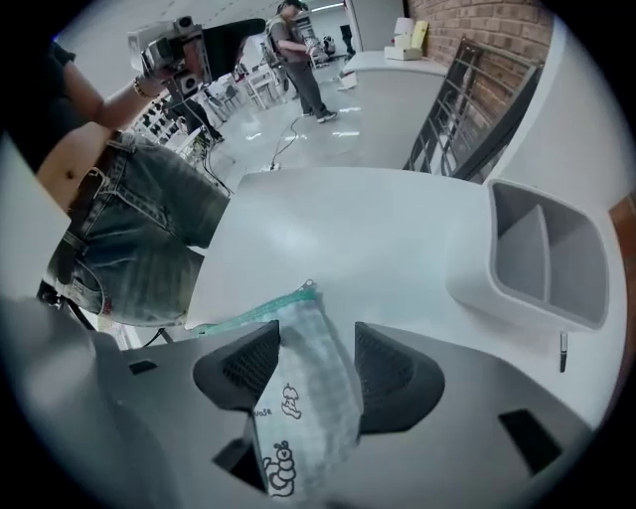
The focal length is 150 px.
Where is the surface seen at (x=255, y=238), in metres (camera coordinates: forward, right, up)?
(0.183, -0.080, 0.018)

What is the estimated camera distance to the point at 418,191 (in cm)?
14.2

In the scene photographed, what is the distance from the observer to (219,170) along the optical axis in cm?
180.2

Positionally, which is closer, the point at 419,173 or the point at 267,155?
the point at 419,173

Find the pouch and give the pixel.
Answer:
[308, 387]

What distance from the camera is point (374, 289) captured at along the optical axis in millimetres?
125

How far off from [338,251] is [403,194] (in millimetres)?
98

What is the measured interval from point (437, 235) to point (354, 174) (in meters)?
0.120

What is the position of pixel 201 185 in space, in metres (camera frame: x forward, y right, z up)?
(0.306, -0.298, 0.170)

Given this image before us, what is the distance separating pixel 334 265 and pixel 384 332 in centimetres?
7.5

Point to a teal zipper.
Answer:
(243, 313)

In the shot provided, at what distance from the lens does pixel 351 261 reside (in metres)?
0.139

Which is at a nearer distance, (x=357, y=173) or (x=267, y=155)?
(x=357, y=173)

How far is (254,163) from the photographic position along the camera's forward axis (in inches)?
60.89

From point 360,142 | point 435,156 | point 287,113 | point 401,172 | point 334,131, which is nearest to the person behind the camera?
point 401,172

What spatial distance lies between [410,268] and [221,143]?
11.848 ft

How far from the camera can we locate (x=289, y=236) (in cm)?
16.9

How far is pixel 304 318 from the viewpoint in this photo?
0.386 ft

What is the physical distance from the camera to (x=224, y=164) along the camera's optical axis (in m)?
1.815
